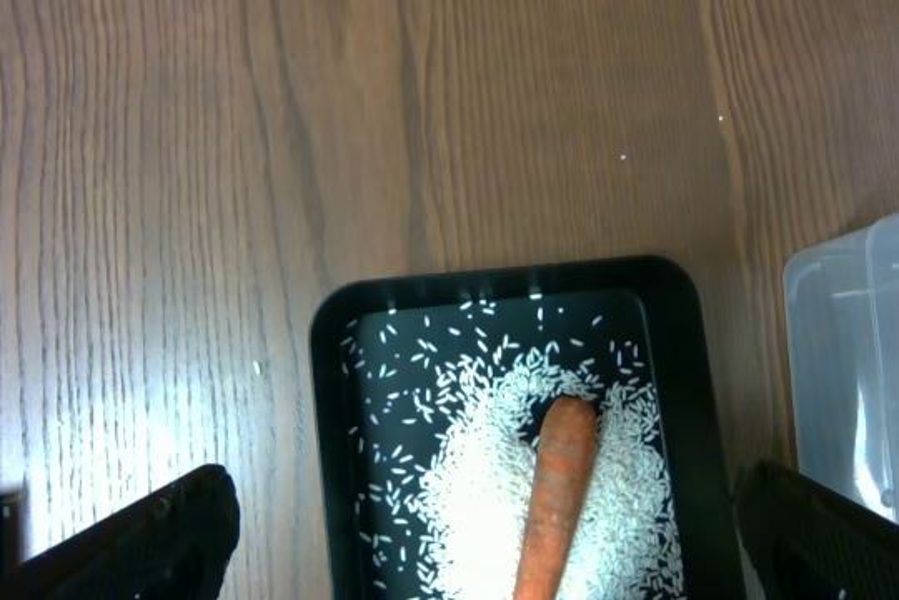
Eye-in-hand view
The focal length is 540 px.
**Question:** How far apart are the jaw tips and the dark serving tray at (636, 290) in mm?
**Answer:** 225

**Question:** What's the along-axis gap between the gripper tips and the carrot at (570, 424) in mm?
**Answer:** 140

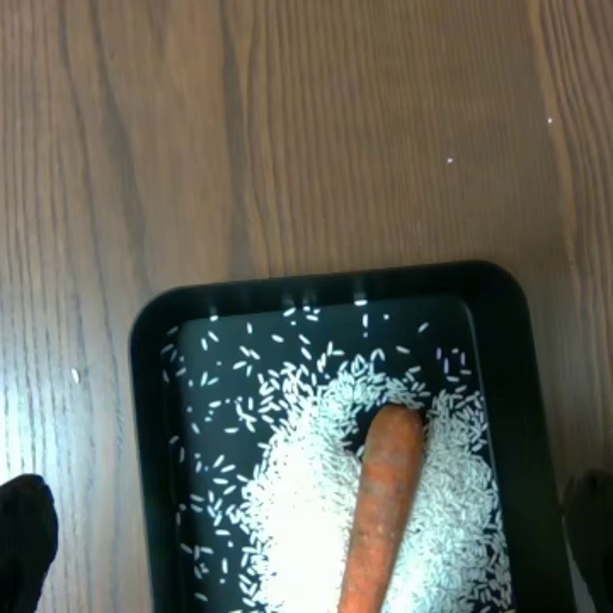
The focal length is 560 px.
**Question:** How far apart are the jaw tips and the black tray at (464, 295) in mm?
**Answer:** 224

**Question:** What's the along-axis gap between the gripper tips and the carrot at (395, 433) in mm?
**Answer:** 140

